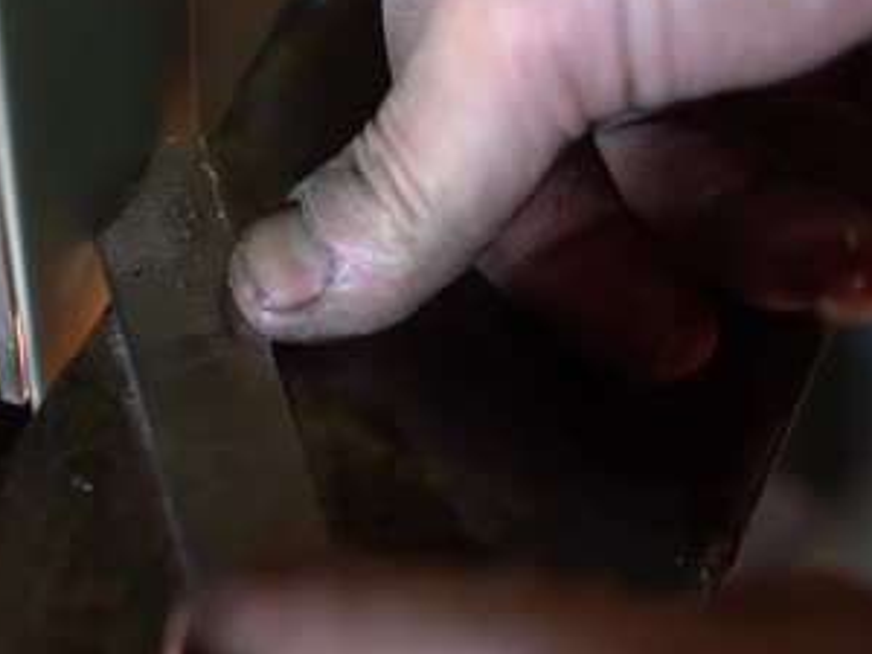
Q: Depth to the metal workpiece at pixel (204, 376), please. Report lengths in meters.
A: 0.395m
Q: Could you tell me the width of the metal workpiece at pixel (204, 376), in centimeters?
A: 2.2cm
